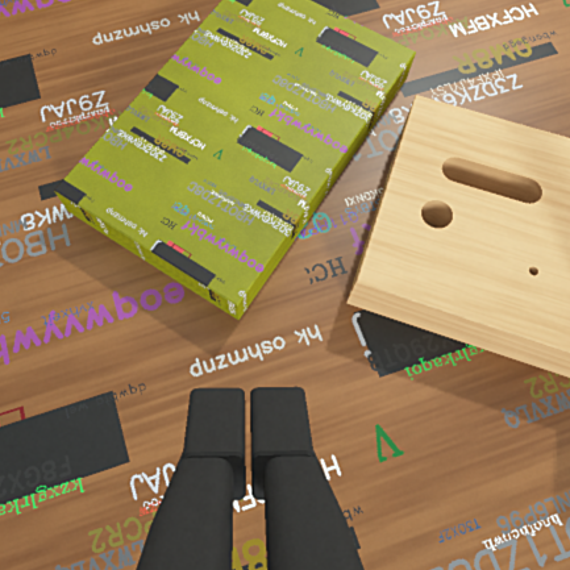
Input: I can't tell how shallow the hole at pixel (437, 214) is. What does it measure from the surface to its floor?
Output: 2 centimetres
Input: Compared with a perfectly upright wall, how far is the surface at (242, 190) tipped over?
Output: 90 degrees
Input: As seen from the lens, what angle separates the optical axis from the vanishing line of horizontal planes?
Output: 70 degrees
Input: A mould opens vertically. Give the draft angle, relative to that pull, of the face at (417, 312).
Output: 0 degrees
